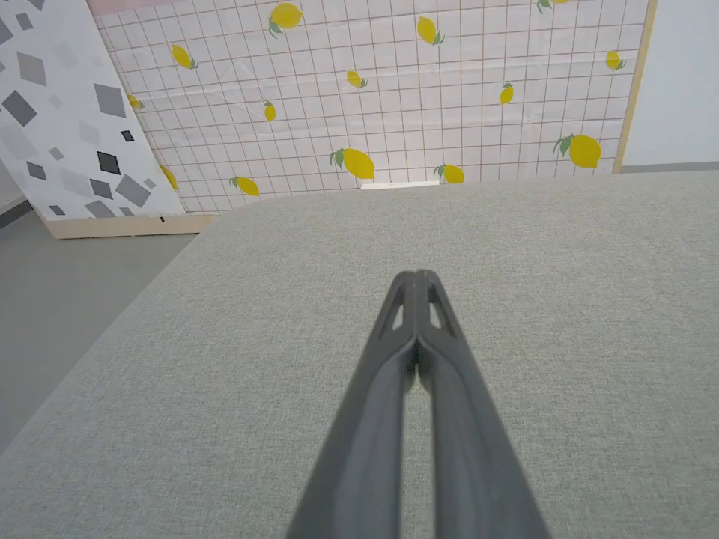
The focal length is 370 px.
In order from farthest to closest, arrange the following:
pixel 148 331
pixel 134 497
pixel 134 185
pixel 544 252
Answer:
pixel 134 185 > pixel 148 331 > pixel 544 252 > pixel 134 497

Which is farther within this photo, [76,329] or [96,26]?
[76,329]

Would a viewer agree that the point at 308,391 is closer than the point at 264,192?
Yes

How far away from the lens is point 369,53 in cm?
80.7

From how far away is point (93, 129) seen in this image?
1.036m

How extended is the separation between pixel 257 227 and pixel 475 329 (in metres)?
0.300

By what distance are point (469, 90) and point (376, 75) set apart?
222mm

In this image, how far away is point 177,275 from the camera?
1.351 feet

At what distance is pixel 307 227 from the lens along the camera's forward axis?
1.403ft

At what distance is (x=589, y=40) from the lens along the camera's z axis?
27.93 inches

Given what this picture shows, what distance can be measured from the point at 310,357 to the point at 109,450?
142mm

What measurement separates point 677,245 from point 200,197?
3.743 ft

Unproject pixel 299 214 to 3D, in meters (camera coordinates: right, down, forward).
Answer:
(-0.073, -0.069, 0.463)

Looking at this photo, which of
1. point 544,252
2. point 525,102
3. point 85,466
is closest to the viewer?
point 85,466

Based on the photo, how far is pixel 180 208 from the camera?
1.160 m

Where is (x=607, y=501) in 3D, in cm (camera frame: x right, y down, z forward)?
(12.2, 11.6, 16.7)

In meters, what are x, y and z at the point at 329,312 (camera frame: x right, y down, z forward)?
(-0.023, 0.035, 0.303)

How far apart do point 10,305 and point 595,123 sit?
1.666 meters

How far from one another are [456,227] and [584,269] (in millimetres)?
127

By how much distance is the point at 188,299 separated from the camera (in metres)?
0.368

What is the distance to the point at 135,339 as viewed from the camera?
34.2 centimetres

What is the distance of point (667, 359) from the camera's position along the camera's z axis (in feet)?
0.675
